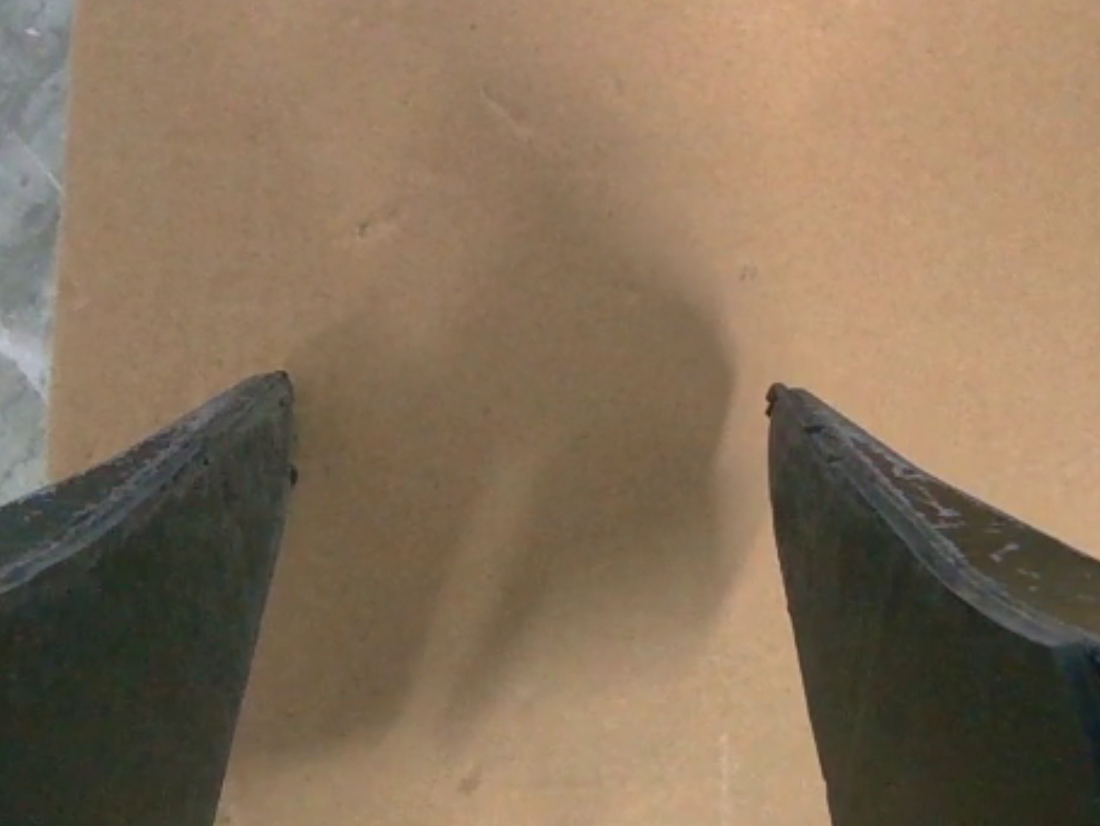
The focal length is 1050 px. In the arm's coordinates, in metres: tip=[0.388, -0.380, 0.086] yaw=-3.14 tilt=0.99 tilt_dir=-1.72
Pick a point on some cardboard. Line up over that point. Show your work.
Cardboard: at (587, 134)
Spot straight below the gripper: (520, 400)
Error right in the image ≈ 0.009 m
Error up in the image ≈ 0.041 m
Image right, in the arm's axes = (cos(yaw), sin(yaw)) = (cos(-3.14), sin(-3.14)) = (-1.000, -0.002)
Image up, in the arm's axes = (-sin(yaw), cos(yaw)) = (0.002, -1.000)
Move = error right × image right + error up × image up = 0.009 × (-1.000, -0.002) + 0.041 × (0.002, -1.000) = (-0.009, -0.041) m
New position = tip + move = (0.388, -0.380) + (-0.009, -0.041) = (0.379, -0.421) m
Length of the move = √((-0.009)² + (-0.041)²) = 0.042 m
Lined up already (within 0.02 m)? 0.042 ≥ 0.02, so no
